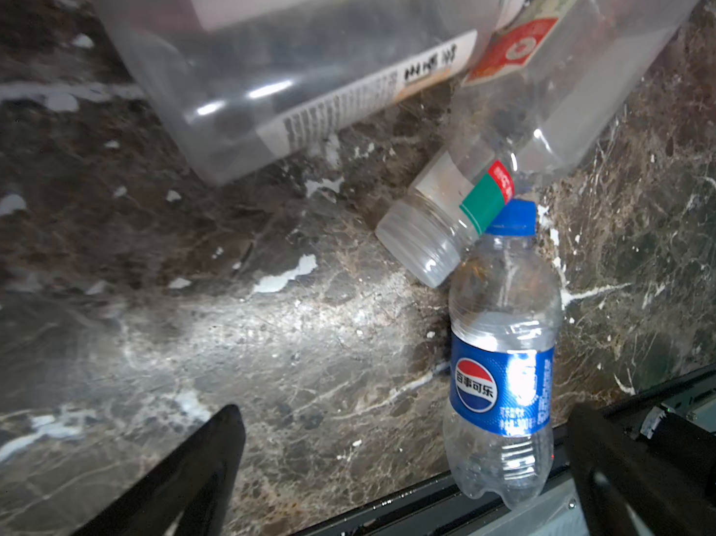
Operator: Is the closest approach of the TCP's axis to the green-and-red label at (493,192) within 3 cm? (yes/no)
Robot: No.
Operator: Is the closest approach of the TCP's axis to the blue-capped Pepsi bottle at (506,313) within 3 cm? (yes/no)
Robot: No.
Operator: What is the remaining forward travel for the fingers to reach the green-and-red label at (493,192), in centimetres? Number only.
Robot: 7.6
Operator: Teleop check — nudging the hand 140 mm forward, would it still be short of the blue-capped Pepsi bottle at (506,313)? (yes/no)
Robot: No.
